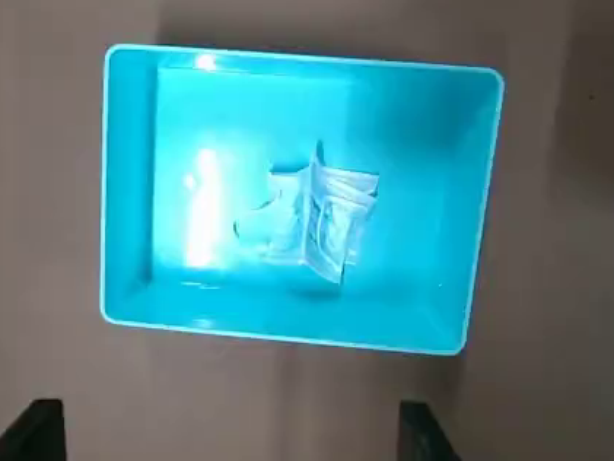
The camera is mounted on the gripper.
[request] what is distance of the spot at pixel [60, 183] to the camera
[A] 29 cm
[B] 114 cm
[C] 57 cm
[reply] C
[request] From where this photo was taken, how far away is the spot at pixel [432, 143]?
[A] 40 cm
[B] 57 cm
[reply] B
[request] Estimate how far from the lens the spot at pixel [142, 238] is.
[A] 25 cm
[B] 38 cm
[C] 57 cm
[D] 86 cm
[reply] C
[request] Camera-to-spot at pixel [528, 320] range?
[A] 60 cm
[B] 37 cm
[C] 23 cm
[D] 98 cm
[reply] A
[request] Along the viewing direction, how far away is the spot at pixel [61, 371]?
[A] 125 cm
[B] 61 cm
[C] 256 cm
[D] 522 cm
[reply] B
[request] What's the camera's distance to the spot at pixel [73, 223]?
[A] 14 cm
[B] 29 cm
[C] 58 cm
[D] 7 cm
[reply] C
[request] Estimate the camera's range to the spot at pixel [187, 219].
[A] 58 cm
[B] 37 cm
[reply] A
